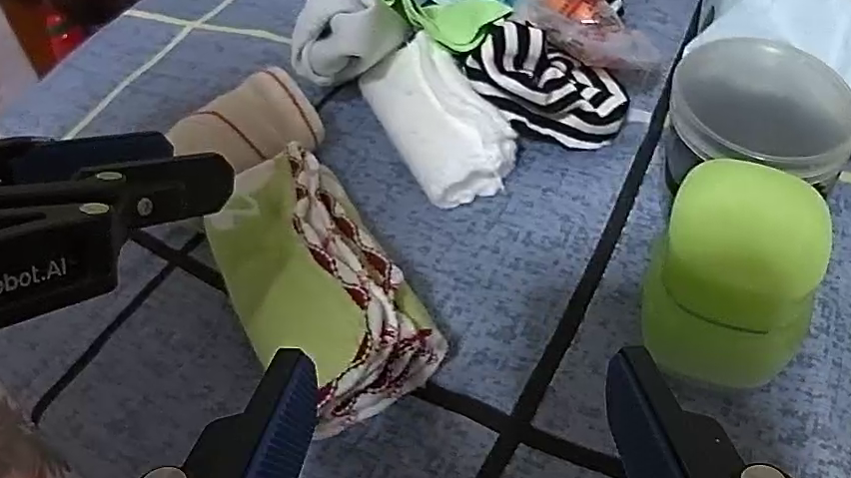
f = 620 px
Input: For the beige sock, the stationary target, which direction must the black-white striped cloth at (567, 102) be moved horizontally in the image?
Output: Left
Input: If the white cloth at (450, 138) stays put, which way does the beige sock go to reach it, right or left?
Output: Right
Input: For grasp planning: is the width of the white cloth at (450, 138) less than 32 millimeters? Answer yes or no.
Output: No
